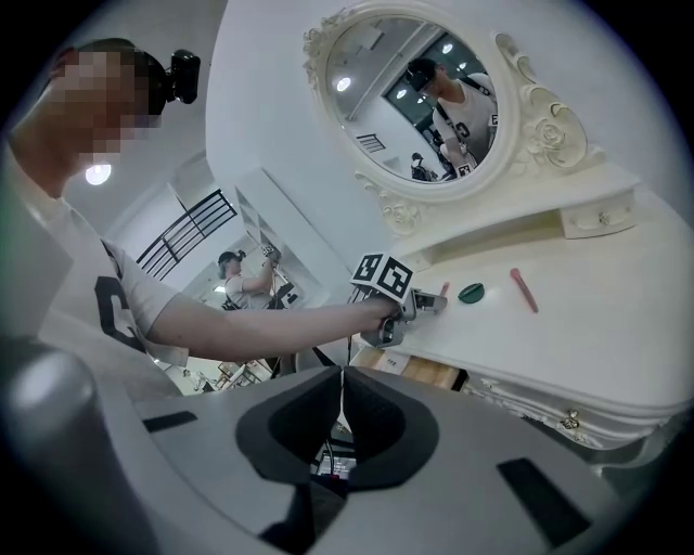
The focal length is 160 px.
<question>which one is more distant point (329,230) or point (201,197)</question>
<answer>Point (201,197).</answer>
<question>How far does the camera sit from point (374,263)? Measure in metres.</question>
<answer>0.265 m.</answer>
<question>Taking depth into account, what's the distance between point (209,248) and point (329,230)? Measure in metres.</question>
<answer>2.837 m.</answer>
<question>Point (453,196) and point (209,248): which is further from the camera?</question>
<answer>Point (209,248).</answer>
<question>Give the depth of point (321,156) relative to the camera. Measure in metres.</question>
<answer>0.661 m.</answer>
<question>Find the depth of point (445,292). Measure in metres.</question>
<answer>0.368 m.</answer>
